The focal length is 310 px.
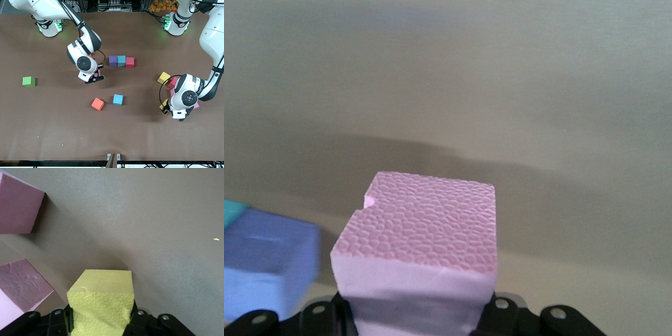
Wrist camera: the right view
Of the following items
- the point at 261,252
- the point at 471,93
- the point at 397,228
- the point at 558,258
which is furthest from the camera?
the point at 558,258

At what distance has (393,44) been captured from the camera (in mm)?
183

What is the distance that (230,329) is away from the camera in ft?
0.325

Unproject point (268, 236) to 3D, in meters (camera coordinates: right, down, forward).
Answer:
(-0.136, 0.052, 0.230)

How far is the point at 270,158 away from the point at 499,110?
0.564 ft

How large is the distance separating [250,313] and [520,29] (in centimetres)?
18.4

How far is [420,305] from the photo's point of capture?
0.380ft

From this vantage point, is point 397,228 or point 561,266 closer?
point 397,228

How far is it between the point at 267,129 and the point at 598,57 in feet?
0.733

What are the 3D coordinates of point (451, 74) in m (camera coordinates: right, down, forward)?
(0.002, -0.058, 0.189)

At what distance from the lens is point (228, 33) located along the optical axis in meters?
0.187

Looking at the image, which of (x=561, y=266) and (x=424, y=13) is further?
(x=561, y=266)

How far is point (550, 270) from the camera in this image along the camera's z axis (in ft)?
0.841

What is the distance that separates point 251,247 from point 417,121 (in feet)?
0.497

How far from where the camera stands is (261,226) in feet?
0.775

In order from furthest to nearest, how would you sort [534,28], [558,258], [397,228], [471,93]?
[558,258], [471,93], [534,28], [397,228]

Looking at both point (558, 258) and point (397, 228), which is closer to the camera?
point (397, 228)

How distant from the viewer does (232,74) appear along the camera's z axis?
7.83 inches

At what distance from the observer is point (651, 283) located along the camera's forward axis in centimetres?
25.4

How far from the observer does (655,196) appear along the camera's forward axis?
217 mm

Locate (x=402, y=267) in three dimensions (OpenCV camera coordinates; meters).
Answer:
(-0.016, 0.035, 0.107)

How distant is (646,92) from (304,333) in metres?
0.212

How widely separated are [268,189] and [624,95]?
263 millimetres
